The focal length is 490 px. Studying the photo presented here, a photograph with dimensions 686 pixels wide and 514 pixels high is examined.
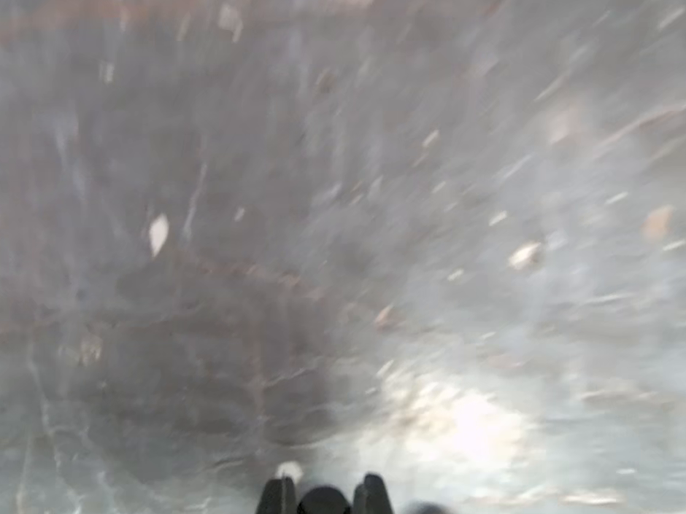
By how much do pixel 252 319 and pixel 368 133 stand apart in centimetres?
4.5

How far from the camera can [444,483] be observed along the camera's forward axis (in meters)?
0.121

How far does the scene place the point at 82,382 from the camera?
0.341ft

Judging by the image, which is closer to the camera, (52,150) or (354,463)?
(52,150)

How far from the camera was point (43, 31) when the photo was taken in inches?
3.47

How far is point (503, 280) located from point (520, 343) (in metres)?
0.015

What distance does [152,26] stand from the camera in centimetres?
9.1

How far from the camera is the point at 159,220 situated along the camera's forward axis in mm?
99

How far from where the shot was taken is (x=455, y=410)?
11.8 centimetres

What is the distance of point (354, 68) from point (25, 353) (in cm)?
8.8

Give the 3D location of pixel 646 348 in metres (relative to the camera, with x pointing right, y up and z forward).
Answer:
(0.072, -0.020, 0.121)

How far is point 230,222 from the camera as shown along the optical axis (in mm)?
101

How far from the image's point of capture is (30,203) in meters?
0.095

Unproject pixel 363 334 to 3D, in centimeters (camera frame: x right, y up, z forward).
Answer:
(0.4, -1.6, 11.0)

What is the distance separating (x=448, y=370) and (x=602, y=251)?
0.043 metres

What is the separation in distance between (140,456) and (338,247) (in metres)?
0.062

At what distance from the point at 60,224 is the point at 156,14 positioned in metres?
0.043

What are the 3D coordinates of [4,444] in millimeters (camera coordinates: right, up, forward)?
(-74, -38, 105)

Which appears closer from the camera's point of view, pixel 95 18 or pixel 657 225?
pixel 95 18

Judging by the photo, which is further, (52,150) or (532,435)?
(532,435)

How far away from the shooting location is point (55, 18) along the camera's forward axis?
0.088 metres
